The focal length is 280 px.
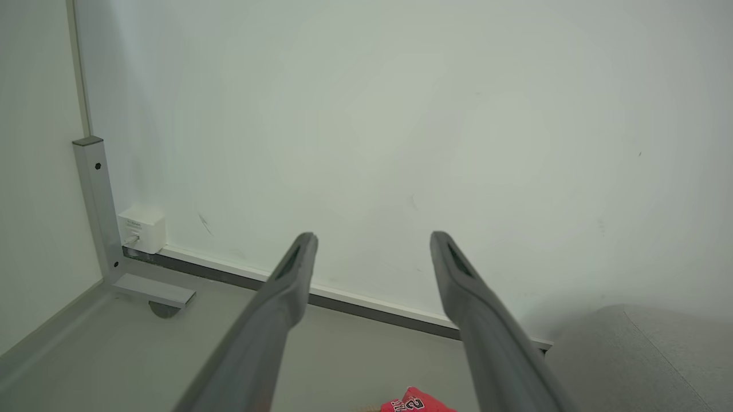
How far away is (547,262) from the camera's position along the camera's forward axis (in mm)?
676

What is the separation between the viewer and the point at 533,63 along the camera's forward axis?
0.49 meters

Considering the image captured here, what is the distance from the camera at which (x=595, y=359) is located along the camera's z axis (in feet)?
1.75

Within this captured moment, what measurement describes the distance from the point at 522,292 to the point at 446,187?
1.209 ft

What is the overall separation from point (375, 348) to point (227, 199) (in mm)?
524

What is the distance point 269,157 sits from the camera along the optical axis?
60.6 centimetres

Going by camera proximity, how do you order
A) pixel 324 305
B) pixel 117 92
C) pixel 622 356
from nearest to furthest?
pixel 622 356 → pixel 117 92 → pixel 324 305

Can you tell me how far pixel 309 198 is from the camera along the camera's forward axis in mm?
643

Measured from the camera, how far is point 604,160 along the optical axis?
0.56 metres

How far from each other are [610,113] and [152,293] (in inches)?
39.89

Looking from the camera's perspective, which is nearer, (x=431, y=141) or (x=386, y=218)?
(x=431, y=141)

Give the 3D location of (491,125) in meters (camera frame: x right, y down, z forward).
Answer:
(0.246, -0.184, 0.545)

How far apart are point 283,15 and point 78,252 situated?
1.932 feet

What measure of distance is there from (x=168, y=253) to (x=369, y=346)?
583mm

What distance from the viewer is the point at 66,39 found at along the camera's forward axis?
39.4cm

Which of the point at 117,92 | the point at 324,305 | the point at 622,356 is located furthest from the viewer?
the point at 324,305

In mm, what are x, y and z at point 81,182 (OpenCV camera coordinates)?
(-518, -65, 482)

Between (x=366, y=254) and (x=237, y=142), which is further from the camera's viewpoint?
(x=366, y=254)

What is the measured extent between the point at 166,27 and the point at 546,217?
876 mm

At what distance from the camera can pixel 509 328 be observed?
0.211 feet

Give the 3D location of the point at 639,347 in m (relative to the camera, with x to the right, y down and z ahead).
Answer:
(0.493, 0.234, 0.477)

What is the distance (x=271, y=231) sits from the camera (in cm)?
68.9

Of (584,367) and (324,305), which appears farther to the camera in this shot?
(324,305)
